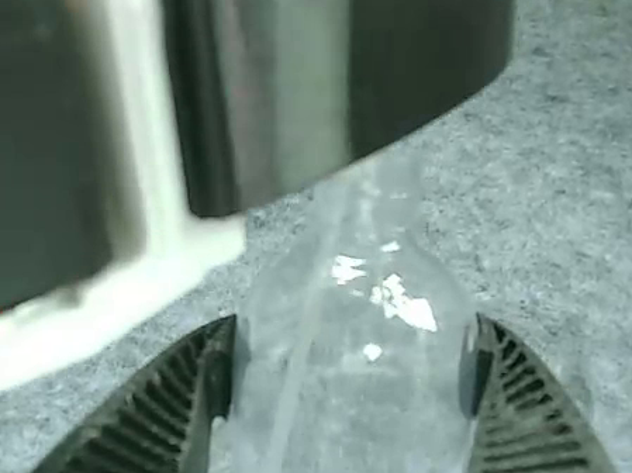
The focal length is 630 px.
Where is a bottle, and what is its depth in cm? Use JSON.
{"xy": [352, 414], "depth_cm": 10.7}
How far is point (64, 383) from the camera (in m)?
0.186
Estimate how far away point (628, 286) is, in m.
0.194
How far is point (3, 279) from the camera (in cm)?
5.0
